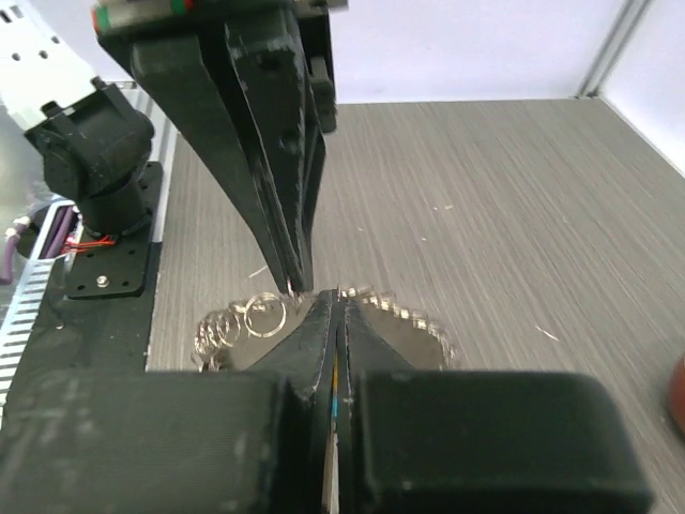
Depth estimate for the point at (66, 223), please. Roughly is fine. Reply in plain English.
The point at (66, 223) is at a depth of 0.46 m.
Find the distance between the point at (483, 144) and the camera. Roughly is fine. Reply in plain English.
From the lens, the point at (483, 144) is about 0.61 m away.
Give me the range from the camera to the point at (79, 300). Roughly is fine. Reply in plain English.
The image puts the point at (79, 300) at a depth of 0.39 m.
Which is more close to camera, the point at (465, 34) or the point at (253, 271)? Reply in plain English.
Checking the point at (465, 34) against the point at (253, 271), the one with less depth is the point at (253, 271).
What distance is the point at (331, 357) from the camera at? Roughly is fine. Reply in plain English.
Judging by eye, the point at (331, 357) is 0.09 m from the camera.
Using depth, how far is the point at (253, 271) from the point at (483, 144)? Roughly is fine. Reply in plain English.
Between the point at (253, 271) and the point at (483, 144), the distance is 0.39 m.
